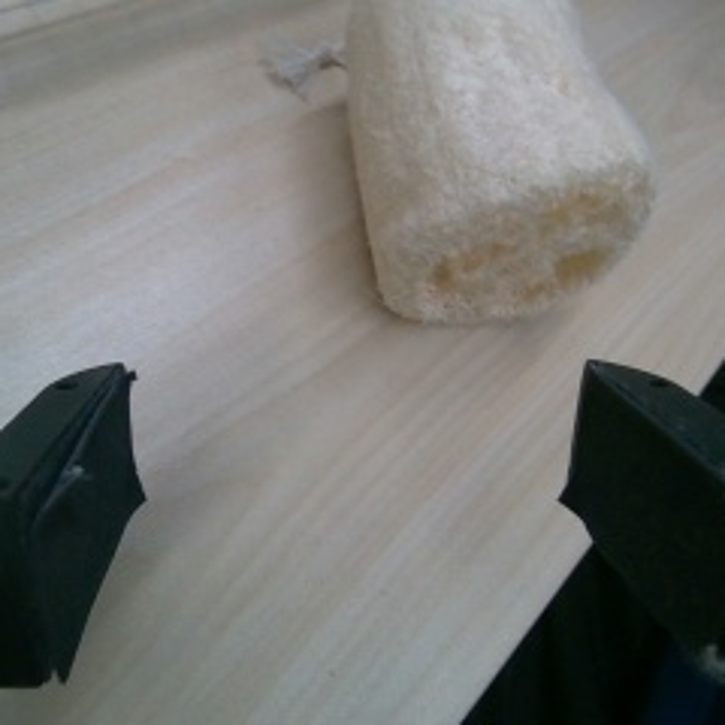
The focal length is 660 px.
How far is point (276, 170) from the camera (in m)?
0.182
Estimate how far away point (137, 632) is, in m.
0.130
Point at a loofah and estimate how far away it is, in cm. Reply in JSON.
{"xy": [487, 143], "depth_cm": 13.1}
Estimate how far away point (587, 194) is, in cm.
13.1
